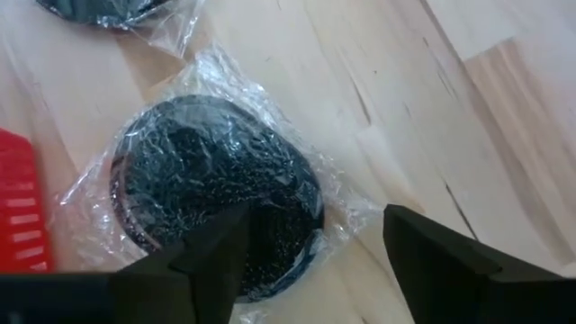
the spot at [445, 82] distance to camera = 0.124 metres
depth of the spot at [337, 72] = 0.128 metres
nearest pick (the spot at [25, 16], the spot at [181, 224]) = The spot at [181, 224]
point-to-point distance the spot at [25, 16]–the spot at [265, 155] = 0.141 metres
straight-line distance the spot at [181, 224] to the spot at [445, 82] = 0.125 metres
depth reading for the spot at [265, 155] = 0.116 metres
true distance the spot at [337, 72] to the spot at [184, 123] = 0.069 metres
